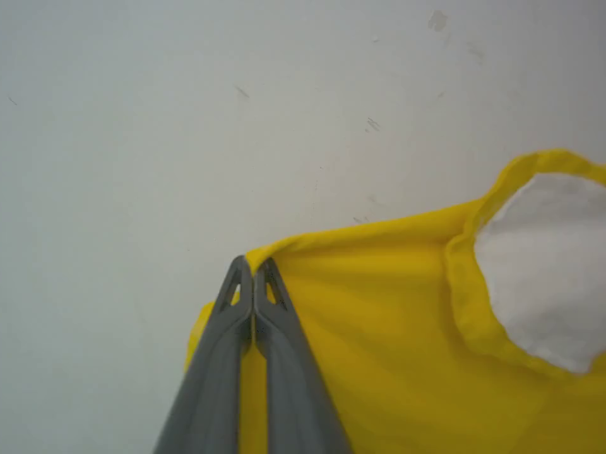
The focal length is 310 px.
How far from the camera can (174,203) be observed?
0.919 feet

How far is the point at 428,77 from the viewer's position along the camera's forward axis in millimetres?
309

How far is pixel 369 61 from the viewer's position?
0.973 ft

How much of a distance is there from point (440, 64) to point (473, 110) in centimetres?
5.5

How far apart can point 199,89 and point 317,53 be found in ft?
0.38

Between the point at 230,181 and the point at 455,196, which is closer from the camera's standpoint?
the point at 230,181

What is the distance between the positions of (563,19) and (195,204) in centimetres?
41.4

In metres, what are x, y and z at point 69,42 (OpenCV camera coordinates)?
(-0.216, -0.172, 0.255)

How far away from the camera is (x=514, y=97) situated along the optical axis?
329mm

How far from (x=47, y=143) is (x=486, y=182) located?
0.43 m

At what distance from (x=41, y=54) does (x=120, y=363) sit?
30.2 cm

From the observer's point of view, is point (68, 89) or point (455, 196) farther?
point (455, 196)

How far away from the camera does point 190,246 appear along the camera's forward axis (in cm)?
28.6

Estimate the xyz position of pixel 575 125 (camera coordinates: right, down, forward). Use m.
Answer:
(0.275, -0.104, 0.337)

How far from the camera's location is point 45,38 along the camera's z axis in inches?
9.90

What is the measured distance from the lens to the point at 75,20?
25.5 cm

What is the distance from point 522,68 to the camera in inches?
12.87

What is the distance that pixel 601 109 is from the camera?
338 millimetres

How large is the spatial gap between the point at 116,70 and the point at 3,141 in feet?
0.42

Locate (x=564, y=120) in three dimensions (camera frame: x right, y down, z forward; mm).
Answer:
(263, -108, 336)
